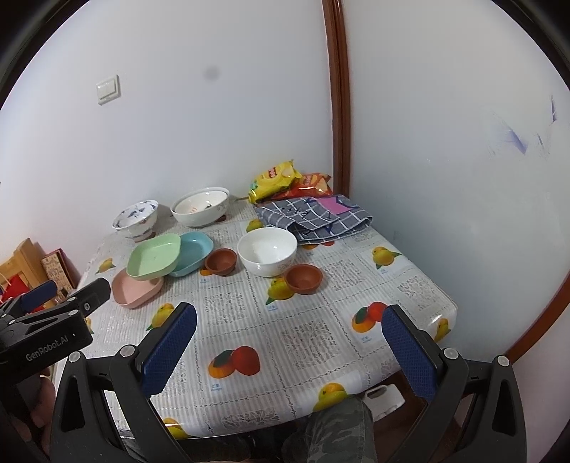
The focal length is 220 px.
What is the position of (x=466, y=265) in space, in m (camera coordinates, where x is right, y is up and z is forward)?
(0.430, -0.057, 0.403)

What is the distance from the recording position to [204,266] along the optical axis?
48.3 centimetres

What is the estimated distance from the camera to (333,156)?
2.717ft

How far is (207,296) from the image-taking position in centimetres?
41.1

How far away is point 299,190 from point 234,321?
466mm

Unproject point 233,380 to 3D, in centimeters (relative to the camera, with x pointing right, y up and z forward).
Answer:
(-8.3, -20.5, 27.3)

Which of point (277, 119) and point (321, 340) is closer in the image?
point (321, 340)

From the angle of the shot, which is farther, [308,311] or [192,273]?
[192,273]

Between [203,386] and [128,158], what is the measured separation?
0.73 m

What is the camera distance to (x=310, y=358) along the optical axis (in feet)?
0.99

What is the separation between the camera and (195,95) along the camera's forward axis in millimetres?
547

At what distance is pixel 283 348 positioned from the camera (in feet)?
1.04

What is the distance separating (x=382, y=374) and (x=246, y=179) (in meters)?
0.72

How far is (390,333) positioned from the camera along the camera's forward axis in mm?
97

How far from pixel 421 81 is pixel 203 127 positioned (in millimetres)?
666

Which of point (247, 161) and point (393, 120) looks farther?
point (247, 161)

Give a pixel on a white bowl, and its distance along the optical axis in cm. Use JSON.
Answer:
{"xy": [267, 251], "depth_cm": 49.0}

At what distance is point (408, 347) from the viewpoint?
0.08m
